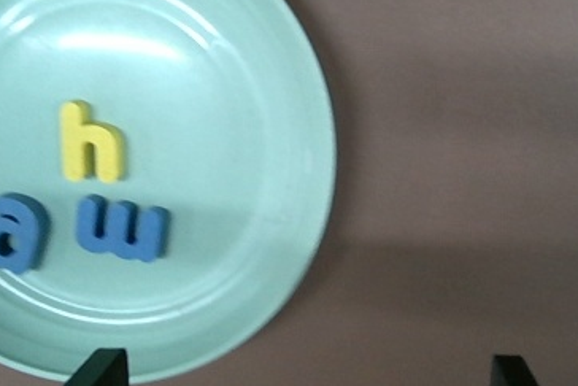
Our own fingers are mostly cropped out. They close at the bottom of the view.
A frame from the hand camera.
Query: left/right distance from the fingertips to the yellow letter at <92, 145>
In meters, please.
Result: Left: 0.099 m
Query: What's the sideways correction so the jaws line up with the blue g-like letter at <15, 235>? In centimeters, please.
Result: Left: 13.5 cm
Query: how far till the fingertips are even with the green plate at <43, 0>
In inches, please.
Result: 3.9 in
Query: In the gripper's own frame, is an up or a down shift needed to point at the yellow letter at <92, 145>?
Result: Up
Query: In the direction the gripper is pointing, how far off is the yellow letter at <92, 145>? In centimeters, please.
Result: 10.2 cm
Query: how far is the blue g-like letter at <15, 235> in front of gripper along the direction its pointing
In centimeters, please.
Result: 10.3 cm
